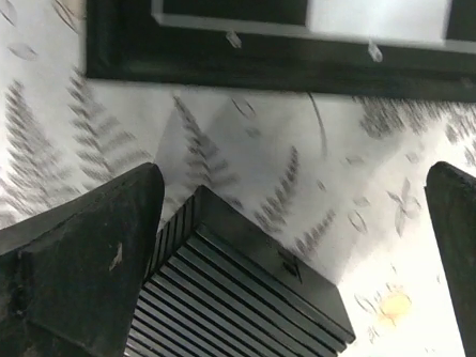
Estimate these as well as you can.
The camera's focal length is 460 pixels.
- Relative to my fingertips, how far to the side is the switch seen at (241, 298), in mm?
- left by 15 mm
